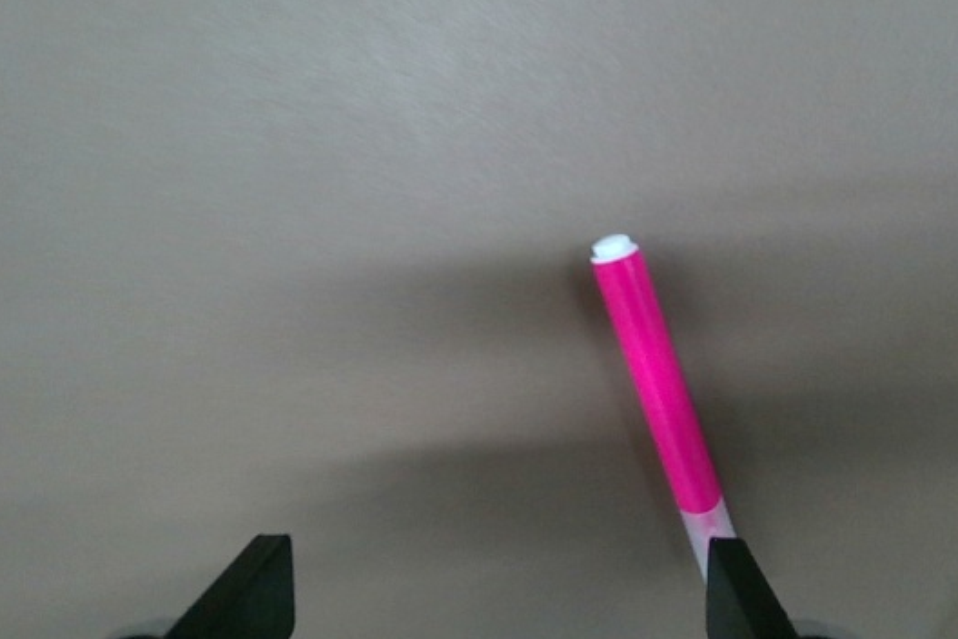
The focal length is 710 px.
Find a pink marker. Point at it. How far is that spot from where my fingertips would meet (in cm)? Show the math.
Where the fingertips would meet: pixel (502, 553), depth: about 16.4 cm
Pink marker: pixel (655, 389), depth: about 22.9 cm
Forward = object depth - fingertip depth = 22.9 - 16.4 = 6.5 cm
Right of the fingertips: about 4.6 cm
Down from the fingertips: about -2.9 cm
Total distance = sqrt(forward^2 + right^2 + down^2) = sqrt(6.5^2 + 4.6^2 + (-2.9)^2) = 8.5 cm
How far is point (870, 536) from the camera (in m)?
0.252
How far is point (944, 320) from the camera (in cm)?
23.7
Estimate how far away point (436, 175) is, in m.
0.220
